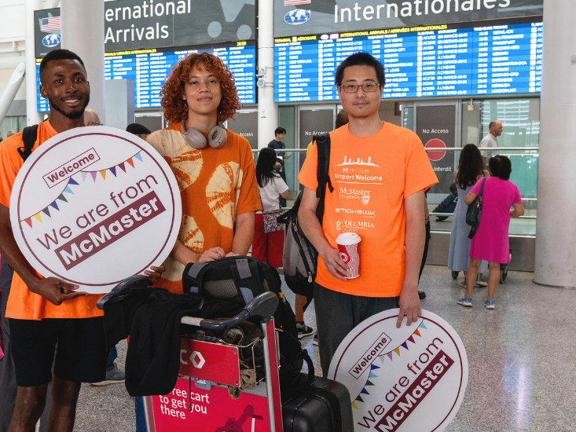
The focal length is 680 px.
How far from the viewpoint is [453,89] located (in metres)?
10.5

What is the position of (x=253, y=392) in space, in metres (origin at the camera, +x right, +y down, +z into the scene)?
(-0.10, 0.49, 1.87)

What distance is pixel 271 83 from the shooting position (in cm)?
1150

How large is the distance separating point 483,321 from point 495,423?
2.28 metres

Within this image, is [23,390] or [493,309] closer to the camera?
[23,390]

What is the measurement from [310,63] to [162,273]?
30.8 ft

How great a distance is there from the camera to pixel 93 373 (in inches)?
83.9

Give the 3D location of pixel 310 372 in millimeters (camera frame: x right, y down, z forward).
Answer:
(68, 486, 2087)

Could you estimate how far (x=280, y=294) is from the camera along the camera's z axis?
197 cm

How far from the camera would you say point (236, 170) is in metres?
2.29

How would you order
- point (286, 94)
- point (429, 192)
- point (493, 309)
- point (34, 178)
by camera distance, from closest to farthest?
point (34, 178) → point (493, 309) → point (429, 192) → point (286, 94)

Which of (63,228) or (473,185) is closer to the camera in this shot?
(63,228)

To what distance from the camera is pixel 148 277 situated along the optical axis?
2071 mm

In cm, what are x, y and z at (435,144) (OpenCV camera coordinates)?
(219, -105, 1029)

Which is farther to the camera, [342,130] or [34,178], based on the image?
[342,130]

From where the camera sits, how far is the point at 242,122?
41.8 feet

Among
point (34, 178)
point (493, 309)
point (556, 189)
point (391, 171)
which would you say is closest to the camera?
point (34, 178)

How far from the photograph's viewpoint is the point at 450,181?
9.02m

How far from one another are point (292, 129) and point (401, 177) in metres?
10.2

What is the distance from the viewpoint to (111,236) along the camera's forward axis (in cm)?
204

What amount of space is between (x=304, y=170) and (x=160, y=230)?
654mm

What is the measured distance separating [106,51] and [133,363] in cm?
1186

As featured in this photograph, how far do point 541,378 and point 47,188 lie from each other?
315cm
